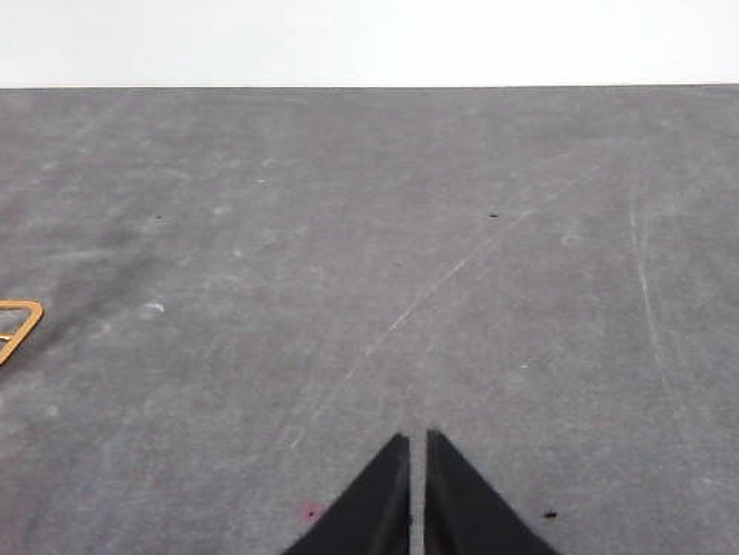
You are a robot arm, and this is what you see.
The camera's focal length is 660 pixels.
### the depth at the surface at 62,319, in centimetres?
Approximately 36.0 centimetres.

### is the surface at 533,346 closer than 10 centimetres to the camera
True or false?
False.

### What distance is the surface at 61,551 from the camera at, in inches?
Approximately 9.5 inches.

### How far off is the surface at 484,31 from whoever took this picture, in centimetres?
Approximately 65.1 centimetres.

